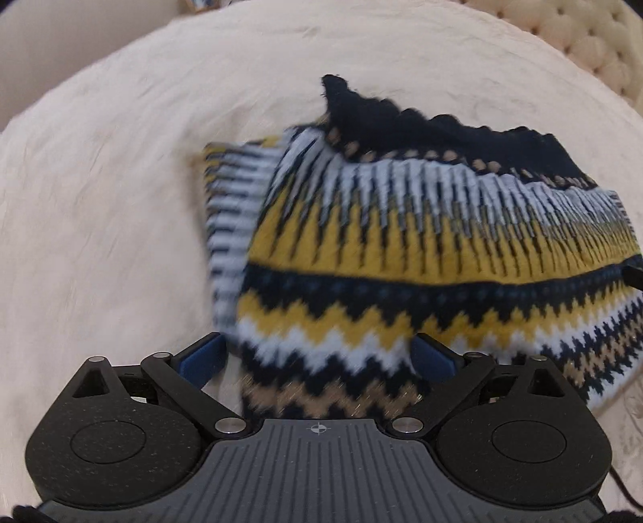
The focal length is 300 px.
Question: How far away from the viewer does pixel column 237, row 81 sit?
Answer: I'd say 0.293 meters.

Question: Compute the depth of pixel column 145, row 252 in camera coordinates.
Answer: 0.172 meters.

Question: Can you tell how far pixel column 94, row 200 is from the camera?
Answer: Roughly 0.191 meters from the viewpoint.

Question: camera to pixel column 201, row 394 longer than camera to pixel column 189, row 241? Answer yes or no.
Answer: No

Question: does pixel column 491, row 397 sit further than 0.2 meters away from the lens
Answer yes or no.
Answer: No

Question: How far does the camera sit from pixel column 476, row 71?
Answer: Maybe 0.405 meters.

